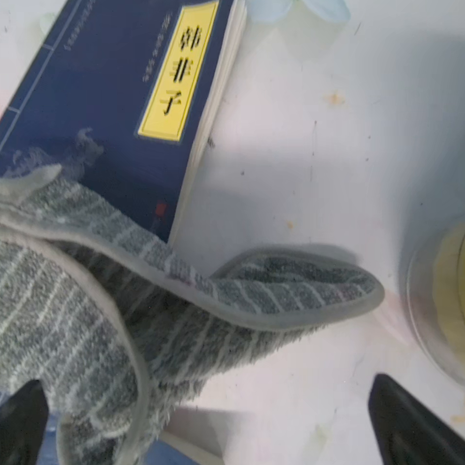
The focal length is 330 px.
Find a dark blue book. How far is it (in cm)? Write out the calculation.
Position in the image: (112, 110)
Edge pixels: (37, 54), (216, 112)
Size in pixels = √((216 - 37)² + (112 - 54)²) = 188 px
True size ≈ 13.1 cm
Depth = focal length · true size / size in pixels = 330 · 13.1 / 188 = 23.0 cm
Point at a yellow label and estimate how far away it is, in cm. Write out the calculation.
Position in the image: (176, 82)
Edge pixels: (157, 138), (206, 3)
Size in pixels = √((206 - 157)² + (138 - 3)²) = 144 px
True size ≈ 9.8 cm
Depth = focal length · true size / size in pixels = 330 · 9.8 / 144 = 22.5 cm
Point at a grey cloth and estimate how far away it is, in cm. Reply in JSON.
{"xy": [60, 297], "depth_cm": 12.5}
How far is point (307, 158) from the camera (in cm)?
23.0
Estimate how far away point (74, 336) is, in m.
0.124
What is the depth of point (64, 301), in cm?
12.4
